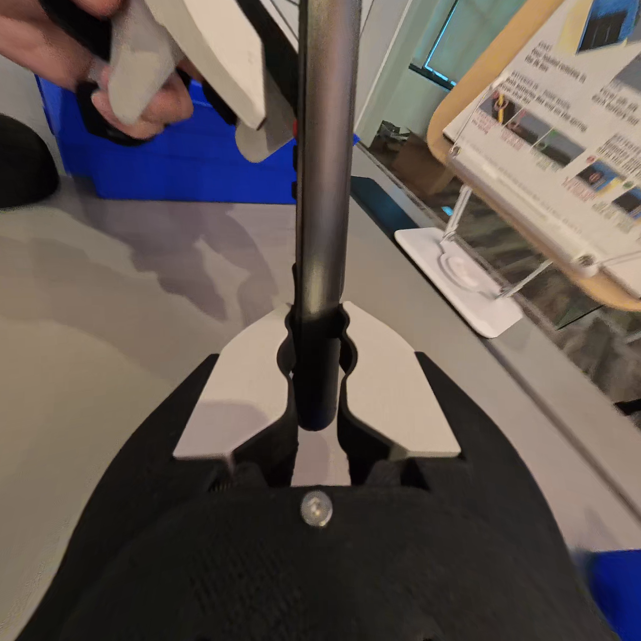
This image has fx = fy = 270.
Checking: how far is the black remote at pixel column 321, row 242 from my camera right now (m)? 0.109
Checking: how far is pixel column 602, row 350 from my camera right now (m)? 2.384
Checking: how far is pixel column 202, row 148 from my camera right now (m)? 0.254
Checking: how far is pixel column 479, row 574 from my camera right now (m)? 0.042
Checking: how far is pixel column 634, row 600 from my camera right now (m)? 0.192
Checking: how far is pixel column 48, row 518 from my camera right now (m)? 0.130
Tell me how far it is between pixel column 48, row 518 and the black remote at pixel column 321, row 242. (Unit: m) 0.184
